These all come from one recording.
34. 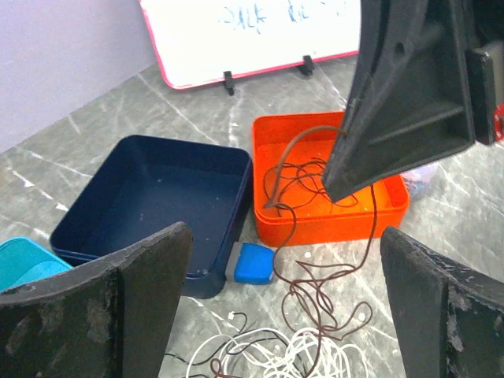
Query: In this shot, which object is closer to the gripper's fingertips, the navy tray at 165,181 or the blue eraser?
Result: The blue eraser.
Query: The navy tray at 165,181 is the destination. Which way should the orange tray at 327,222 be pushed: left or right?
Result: Left.
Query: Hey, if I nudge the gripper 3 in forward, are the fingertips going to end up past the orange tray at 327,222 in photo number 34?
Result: No.
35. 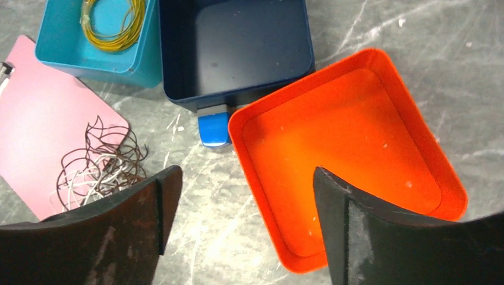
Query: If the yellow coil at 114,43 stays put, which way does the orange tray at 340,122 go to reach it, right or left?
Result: Left.
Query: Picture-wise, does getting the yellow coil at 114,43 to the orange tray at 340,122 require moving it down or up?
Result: Down.
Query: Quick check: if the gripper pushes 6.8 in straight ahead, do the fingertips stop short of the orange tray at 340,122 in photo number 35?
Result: No.
